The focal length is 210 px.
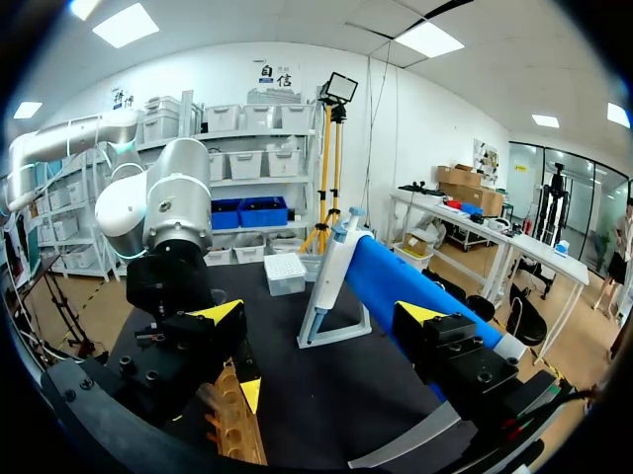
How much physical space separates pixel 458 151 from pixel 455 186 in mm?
868

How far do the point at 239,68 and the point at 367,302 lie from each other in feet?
8.392

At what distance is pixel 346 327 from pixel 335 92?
159.6cm

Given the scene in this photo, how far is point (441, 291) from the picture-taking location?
14.4 cm

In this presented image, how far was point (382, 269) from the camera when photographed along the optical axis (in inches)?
8.30

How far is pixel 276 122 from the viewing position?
1.646m

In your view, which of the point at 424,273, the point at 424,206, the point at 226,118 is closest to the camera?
the point at 424,273

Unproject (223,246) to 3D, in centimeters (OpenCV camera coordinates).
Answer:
(-101.6, 16.0, 200.7)

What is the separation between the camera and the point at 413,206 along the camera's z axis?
206.7cm

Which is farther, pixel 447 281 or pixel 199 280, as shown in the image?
pixel 447 281

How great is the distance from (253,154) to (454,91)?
3457 mm

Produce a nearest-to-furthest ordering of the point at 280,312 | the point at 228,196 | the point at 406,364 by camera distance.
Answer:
the point at 406,364
the point at 280,312
the point at 228,196

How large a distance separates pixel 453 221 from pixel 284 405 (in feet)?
5.937

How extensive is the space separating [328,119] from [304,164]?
71.0 cm

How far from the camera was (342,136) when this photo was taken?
228.7 centimetres

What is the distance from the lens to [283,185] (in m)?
2.263

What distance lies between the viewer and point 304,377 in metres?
0.312

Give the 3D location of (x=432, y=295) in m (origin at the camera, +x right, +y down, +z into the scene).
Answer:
(0.090, 0.052, 0.145)

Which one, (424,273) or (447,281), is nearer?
(447,281)

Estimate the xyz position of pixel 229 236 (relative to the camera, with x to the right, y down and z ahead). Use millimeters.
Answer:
(-940, 57, 2026)

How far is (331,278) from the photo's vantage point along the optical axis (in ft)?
0.866

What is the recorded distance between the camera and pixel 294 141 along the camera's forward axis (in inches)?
59.17
